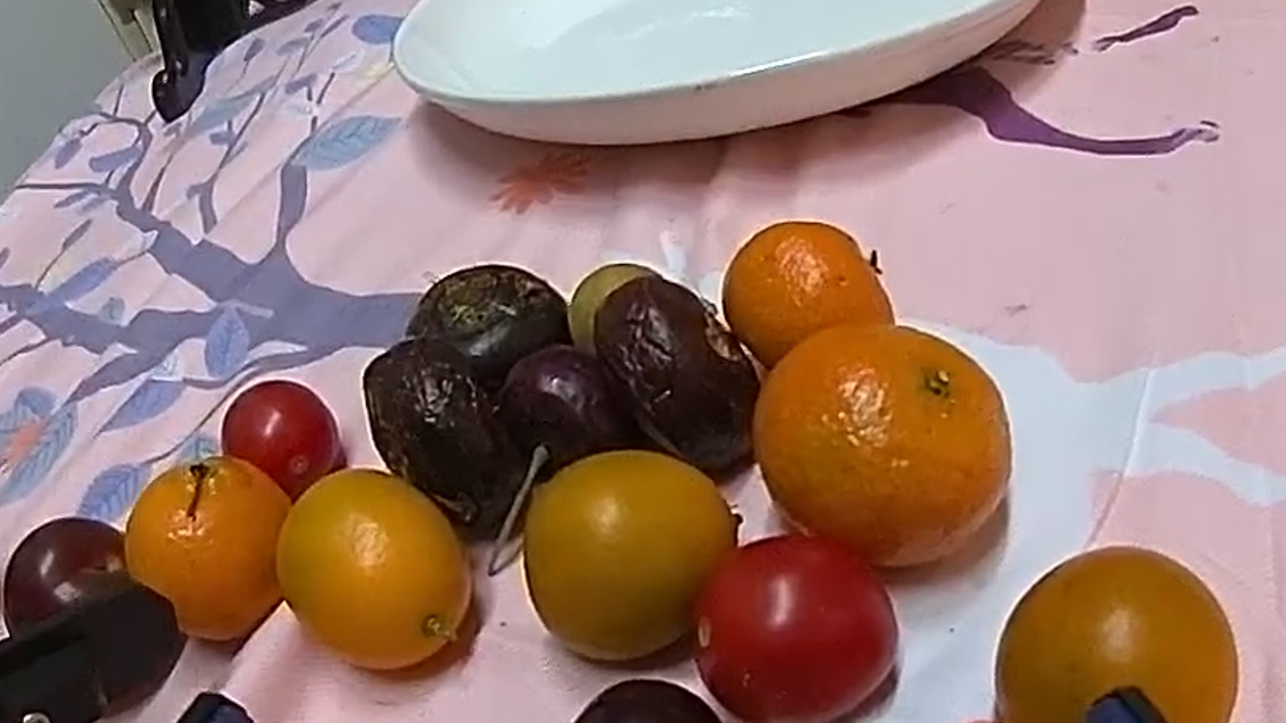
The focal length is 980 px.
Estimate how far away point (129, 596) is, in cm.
15.1
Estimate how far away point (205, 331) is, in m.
0.292
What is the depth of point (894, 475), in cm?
15.2
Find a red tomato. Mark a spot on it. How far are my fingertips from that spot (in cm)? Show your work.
Where the fingertips would meet: pixel (683, 691), depth ≈ 12.9 cm
Red tomato: pixel (798, 630), depth ≈ 14.2 cm
Ahead = object depth - fingertip depth = 14.2 - 12.9 = 1.3 cm
Right of the fingertips ≈ 1.7 cm
Down from the fingertips ≈ -0.6 cm
Straight-line distance = sqrt(ahead^2 + right^2 + down^2) = sqrt(1.3^2 + 1.7^2 + (-0.6)^2) = 2.2 cm
